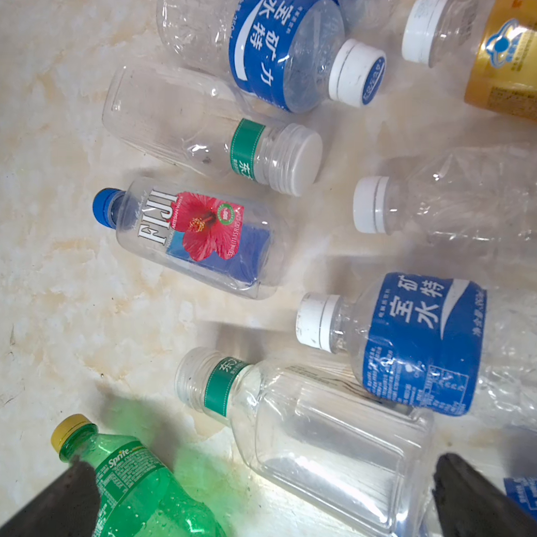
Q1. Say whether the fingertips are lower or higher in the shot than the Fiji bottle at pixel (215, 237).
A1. In the shot, the fingertips appear lower than the Fiji bottle at pixel (215, 237).

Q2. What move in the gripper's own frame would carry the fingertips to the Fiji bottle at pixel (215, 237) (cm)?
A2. It needs 2.9 cm to the left, 0.7 cm up and 15.1 cm forward.

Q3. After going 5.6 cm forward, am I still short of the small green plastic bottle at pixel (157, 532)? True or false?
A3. True

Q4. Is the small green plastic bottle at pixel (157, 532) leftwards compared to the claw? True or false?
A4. True

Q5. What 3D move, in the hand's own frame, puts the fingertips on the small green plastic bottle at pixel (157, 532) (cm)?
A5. In the gripper frame, the offset from the fingertips to the small green plastic bottle at pixel (157, 532) is 6.9 cm to the left, 15.5 cm down and 7.2 cm forward.

